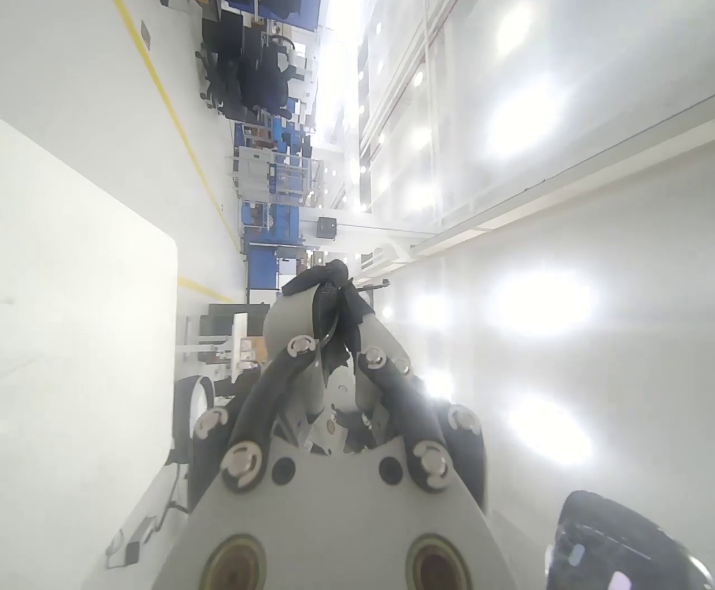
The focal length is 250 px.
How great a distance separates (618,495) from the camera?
3041 mm

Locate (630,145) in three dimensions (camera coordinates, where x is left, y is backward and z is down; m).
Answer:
(-3.153, -2.745, -1.624)

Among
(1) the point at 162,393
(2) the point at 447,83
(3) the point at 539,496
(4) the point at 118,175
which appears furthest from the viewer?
(2) the point at 447,83

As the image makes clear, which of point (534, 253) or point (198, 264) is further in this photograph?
point (534, 253)

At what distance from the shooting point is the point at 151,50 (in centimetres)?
189.3

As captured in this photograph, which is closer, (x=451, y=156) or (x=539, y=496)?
(x=539, y=496)

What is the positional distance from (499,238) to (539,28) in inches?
109.50

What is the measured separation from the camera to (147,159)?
6.133 ft

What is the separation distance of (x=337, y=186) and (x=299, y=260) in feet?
7.652

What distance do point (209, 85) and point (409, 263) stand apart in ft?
15.893

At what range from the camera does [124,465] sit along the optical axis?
1.543 ft

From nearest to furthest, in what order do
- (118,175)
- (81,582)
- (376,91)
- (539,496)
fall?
(81,582)
(118,175)
(539,496)
(376,91)

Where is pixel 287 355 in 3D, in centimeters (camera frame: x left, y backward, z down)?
(2.1, -9.1, 2.3)

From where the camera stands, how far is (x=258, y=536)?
1.94 inches

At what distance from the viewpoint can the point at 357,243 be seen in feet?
21.157

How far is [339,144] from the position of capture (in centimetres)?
674.4

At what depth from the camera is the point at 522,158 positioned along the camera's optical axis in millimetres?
3748

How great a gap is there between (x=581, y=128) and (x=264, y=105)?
13.906 ft

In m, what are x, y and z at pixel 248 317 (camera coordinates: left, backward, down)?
(1.222, -3.197, 0.307)

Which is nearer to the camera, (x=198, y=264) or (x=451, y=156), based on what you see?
(x=198, y=264)

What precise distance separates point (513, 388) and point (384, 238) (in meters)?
4.131

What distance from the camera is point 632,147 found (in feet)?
8.963

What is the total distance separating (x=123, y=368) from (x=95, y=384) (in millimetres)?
79
